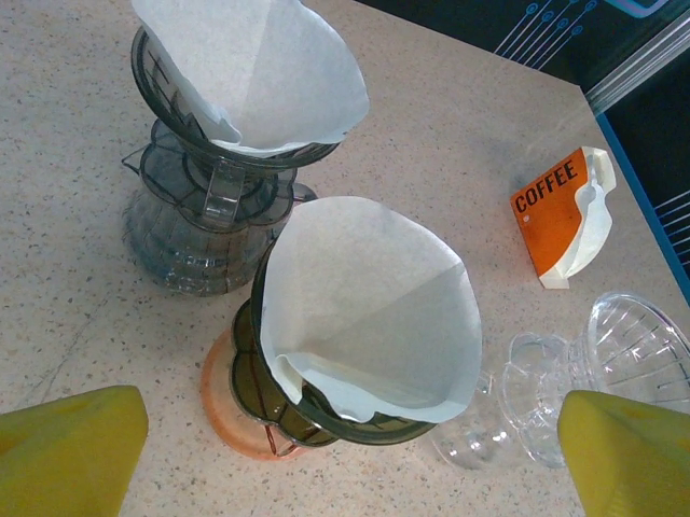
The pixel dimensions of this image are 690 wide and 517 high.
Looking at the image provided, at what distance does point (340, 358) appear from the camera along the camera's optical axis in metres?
0.23

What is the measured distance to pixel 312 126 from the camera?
219 millimetres

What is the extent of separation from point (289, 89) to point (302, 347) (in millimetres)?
143

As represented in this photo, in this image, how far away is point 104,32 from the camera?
1.270 feet

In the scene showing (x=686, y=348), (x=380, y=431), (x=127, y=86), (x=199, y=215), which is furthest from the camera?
(x=127, y=86)

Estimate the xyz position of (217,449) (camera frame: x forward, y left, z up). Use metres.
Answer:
(0.280, 0.086, -0.129)

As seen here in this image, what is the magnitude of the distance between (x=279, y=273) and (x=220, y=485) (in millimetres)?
190

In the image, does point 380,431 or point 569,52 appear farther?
point 569,52

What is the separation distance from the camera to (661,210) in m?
0.74

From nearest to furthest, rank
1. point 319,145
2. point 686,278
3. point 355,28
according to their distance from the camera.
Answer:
point 319,145 → point 355,28 → point 686,278

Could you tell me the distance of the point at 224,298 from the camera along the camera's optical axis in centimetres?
32.9

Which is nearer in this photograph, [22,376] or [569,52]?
[22,376]

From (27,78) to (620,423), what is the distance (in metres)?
0.44

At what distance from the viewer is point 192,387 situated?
292 mm

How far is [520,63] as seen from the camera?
0.75 metres

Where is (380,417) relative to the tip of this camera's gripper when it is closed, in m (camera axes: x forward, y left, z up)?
(0.073, -0.013, -0.029)

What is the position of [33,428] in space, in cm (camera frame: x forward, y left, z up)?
(7.1, 5.3, -2.9)

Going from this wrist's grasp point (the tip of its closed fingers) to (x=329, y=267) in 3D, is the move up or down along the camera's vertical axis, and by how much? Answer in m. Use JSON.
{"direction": "up", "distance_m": 0.029}

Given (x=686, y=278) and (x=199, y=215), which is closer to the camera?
(x=199, y=215)

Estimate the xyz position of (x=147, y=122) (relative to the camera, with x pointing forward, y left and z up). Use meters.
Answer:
(0.366, 0.174, 0.119)

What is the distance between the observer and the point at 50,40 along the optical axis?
359 mm

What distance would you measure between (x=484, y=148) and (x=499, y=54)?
0.863 feet

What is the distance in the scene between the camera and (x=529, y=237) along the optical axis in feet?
1.70

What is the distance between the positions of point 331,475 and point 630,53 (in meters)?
0.88

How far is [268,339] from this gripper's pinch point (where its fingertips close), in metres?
0.07

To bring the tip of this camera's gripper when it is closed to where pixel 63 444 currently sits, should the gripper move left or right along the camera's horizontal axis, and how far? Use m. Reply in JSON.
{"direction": "left", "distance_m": 0.048}

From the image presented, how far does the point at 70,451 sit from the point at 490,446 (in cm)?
37.7
